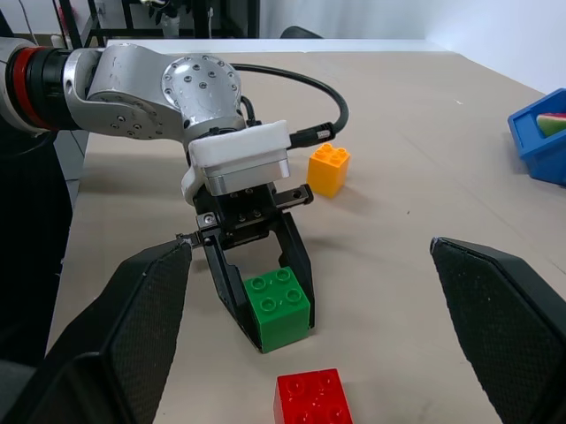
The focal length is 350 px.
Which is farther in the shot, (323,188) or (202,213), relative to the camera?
(323,188)

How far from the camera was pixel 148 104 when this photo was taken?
0.233 m

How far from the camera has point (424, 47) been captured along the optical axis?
0.850 meters

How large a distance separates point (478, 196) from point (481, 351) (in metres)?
0.328

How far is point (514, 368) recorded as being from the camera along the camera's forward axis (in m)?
0.068

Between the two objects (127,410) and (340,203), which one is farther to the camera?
(340,203)

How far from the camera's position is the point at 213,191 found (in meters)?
0.181

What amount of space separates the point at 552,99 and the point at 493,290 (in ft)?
1.626

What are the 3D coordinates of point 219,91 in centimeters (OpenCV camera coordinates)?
(-4.1, -8.1, 23.8)

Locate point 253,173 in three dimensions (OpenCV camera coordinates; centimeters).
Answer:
(-1.4, -1.9, 18.1)

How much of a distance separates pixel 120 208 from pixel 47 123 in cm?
8.4

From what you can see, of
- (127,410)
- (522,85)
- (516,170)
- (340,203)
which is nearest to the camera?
(127,410)

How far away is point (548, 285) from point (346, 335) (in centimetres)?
16.7

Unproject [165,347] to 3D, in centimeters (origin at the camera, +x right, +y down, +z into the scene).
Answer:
(-2.5, 3.0, 7.8)

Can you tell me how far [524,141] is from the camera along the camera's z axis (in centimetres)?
40.4

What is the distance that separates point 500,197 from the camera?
0.363 metres

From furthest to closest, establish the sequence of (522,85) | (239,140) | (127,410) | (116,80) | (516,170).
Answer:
(522,85) → (516,170) → (116,80) → (239,140) → (127,410)

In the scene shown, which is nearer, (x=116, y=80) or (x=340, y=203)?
(x=116, y=80)

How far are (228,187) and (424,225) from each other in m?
0.208

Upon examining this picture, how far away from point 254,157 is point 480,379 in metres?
0.132

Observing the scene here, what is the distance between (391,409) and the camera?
0.188 m

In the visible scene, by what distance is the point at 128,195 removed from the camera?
31.4 centimetres

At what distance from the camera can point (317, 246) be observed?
0.283 m
